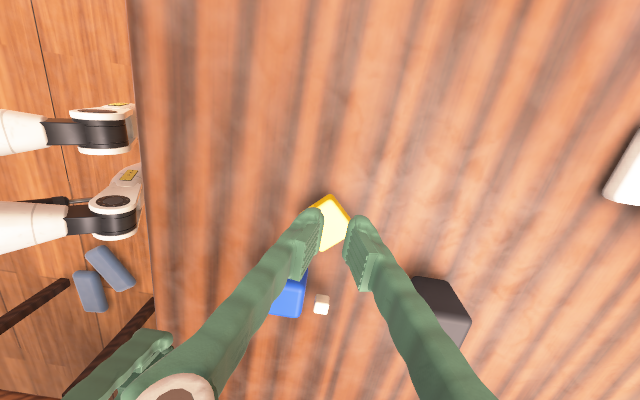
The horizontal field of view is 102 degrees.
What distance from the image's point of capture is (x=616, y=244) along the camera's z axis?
30.5 cm

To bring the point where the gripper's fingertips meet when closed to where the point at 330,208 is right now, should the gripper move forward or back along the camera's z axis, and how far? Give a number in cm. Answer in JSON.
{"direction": "forward", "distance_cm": 10.4}

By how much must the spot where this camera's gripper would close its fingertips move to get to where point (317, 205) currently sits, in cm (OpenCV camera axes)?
(-1.2, -1.6, 11.1)

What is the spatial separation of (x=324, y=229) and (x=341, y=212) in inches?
1.07

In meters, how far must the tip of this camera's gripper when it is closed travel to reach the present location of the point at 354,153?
0.13

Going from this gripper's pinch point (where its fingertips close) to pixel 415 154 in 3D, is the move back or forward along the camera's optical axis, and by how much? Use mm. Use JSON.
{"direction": "forward", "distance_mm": 104}

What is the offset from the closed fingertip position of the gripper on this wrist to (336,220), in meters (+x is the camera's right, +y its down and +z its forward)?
(0.009, 0.000, 0.109)

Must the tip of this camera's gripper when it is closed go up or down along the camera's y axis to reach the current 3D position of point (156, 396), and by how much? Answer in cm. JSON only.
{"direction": "down", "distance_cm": 2.2}

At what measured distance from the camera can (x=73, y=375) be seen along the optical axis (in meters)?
1.66

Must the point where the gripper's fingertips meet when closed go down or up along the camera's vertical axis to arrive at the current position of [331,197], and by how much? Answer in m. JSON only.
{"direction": "up", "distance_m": 0.025}

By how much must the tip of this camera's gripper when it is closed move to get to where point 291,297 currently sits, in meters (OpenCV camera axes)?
(-0.041, 0.088, 0.119)

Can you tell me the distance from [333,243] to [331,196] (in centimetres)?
5.4

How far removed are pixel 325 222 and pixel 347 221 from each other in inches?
0.95

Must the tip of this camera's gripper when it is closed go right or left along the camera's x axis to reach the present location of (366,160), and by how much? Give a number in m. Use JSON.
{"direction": "right", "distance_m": 0.042}

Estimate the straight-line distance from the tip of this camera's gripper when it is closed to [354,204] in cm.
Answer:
13.3

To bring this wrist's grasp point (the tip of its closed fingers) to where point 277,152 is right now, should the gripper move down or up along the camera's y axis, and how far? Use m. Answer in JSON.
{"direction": "up", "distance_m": 0.074}

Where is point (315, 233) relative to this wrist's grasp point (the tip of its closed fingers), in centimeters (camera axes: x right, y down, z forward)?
(-1.2, -0.3, -2.3)

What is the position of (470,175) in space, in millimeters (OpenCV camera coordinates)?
(164, -27, 284)

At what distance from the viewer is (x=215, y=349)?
0.07 meters

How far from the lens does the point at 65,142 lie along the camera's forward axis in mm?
529
